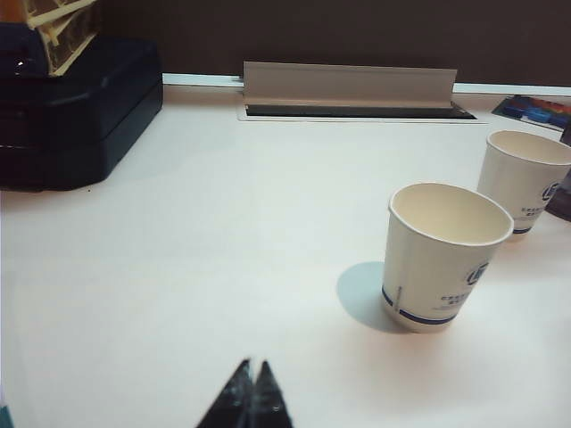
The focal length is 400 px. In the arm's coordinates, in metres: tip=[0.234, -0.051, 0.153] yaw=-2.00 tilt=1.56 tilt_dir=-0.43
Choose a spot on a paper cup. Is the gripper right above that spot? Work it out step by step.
Paper cup: at (441, 253)
Where the gripper would land: below the picture
Gap right in the picture ~ 0.096 m
Gap up in the picture ~ 0.130 m
Picture right, in the arm's axes = (cos(yaw), sin(yaw)) = (cos(-2.00), sin(-2.00)) = (-0.416, -0.909)
Picture up, in the arm's axes = (-sin(yaw), cos(yaw)) = (0.909, -0.416)
Move = gap right * picture right + gap up * picture up = 0.096 * (-0.416, -0.909) + 0.130 * (0.909, -0.416) = (0.078, -0.141) m
New position = tip + move = (0.234, -0.051) + (0.078, -0.141) = (0.312, -0.192) m
Length of the move = sqrt(0.078**2 + (-0.141)**2) = 0.161 m
Lined up (within 0.02 m)? 0.161 >= 0.02, so no
